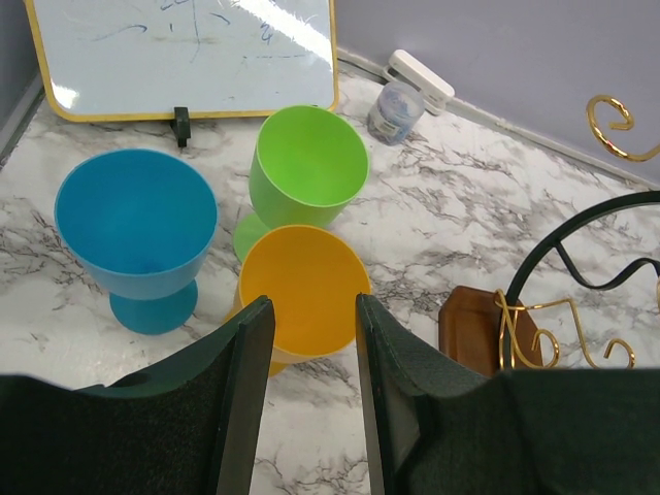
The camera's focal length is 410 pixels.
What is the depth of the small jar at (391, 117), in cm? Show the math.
Physical size ≈ 7.4 cm
Edges: (378, 138), (412, 87)
Apparent size = √((412 - 378)² + (138 - 87)²) = 61 px
Depth = focal length × physical size / apparent size = 410 × 7.4 / 61 = 49.7 cm
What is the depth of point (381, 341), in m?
0.097
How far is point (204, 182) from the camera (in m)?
0.247
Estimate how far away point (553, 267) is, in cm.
55.7
